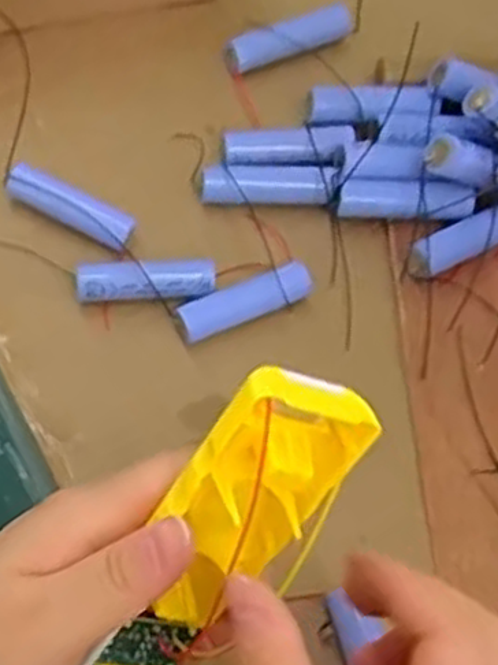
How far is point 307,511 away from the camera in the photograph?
0.28m

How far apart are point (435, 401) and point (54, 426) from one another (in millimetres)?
178

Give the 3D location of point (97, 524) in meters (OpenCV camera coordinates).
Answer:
(-0.046, 0.059, 0.273)

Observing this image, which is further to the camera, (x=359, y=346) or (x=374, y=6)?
(x=374, y=6)

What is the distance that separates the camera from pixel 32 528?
0.914 ft

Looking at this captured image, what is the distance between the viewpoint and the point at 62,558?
0.882 ft

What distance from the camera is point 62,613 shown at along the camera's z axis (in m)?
0.26

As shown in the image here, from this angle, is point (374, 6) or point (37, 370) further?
point (374, 6)

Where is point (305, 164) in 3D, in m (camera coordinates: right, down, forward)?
(0.027, -0.082, 0.468)

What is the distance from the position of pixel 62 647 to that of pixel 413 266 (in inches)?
10.24

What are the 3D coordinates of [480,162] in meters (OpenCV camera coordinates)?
(0.106, -0.078, 0.449)

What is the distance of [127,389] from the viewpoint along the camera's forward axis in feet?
1.41

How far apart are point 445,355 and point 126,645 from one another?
0.705ft

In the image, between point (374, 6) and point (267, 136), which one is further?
point (374, 6)

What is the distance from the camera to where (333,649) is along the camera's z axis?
1.273 ft

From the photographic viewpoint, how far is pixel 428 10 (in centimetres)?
54.9

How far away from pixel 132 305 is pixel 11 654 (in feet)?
0.70

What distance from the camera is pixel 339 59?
0.52 m

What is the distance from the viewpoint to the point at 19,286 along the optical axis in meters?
0.44

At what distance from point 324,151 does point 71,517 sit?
26.3 centimetres

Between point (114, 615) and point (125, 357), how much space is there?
18.9 centimetres
